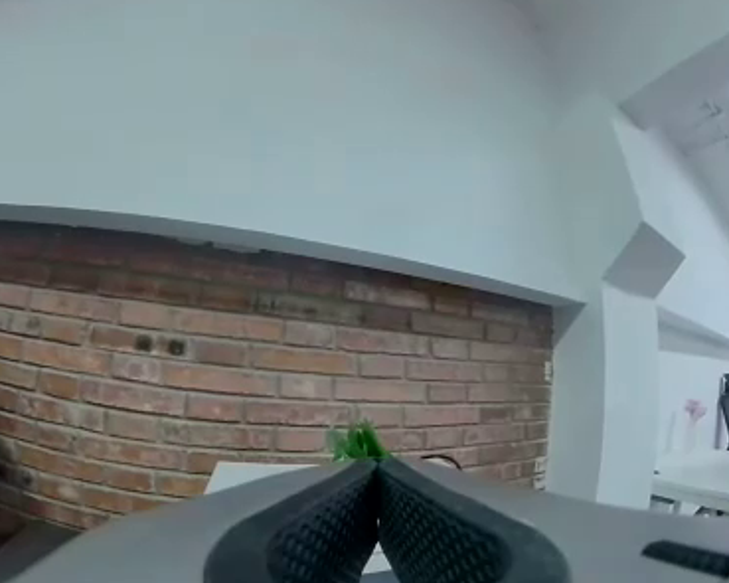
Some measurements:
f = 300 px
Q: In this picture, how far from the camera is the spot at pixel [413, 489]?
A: 8.1 cm.
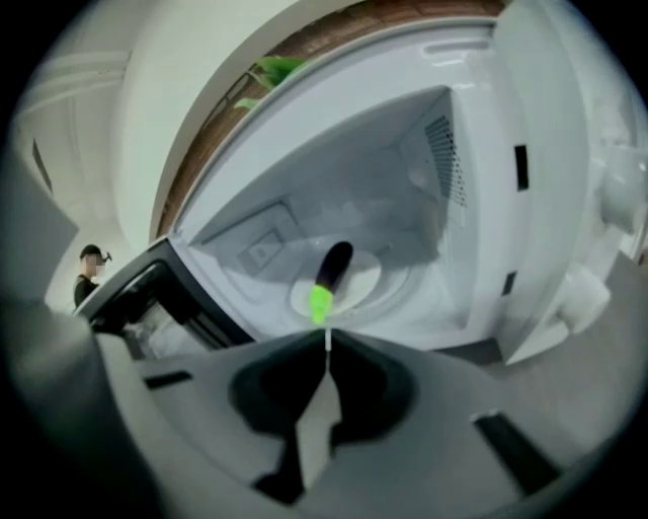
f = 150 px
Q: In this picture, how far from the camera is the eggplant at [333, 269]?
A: 21.6 cm.
